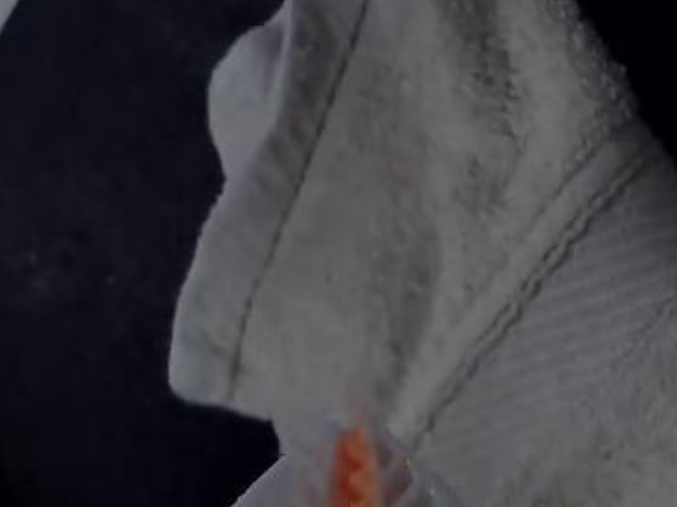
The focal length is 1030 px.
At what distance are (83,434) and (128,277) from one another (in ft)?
0.173

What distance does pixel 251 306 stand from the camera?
18.8 cm

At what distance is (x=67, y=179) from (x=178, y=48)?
68 millimetres

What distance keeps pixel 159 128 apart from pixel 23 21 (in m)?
0.135

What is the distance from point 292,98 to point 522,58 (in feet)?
0.134

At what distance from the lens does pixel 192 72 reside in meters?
0.317

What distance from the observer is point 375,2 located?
0.164 meters

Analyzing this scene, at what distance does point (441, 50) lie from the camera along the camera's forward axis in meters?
0.162

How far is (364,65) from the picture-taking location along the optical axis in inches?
6.65

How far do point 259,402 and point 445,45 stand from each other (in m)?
0.076

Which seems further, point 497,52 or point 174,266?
point 174,266

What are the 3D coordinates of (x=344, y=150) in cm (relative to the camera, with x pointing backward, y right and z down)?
(-17.5, 0.1, -1.8)

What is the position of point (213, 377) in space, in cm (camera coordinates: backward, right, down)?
(-19.5, -2.4, 2.4)

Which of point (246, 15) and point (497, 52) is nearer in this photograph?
point (497, 52)

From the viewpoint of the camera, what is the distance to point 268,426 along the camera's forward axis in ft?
0.851

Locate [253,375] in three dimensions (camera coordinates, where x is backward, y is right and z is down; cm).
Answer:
(-19.1, -1.6, 2.3)

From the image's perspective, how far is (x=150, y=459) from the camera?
29.0cm

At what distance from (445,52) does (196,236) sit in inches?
5.92

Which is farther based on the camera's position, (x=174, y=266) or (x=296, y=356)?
(x=174, y=266)

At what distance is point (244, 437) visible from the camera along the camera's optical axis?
265mm

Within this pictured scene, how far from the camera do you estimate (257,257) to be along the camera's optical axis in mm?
185
